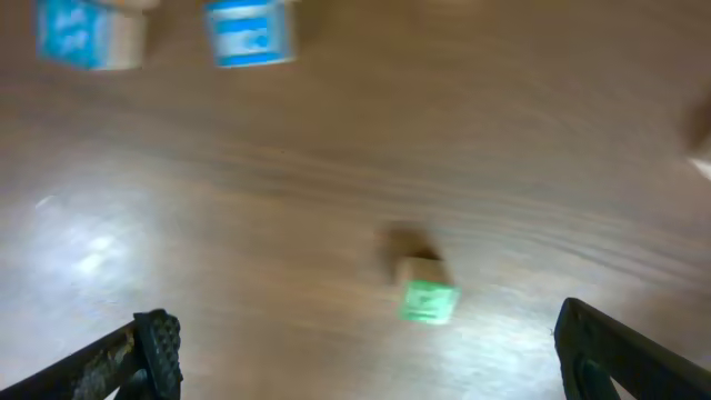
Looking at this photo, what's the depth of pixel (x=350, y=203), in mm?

Approximately 242 mm

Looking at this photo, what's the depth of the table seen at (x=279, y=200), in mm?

Approximately 242 mm

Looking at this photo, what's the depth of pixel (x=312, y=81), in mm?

Approximately 215 mm

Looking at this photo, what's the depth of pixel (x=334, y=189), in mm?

Approximately 239 mm

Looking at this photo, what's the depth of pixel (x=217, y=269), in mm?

Approximately 262 mm

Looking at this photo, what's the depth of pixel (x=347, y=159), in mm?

Approximately 232 mm

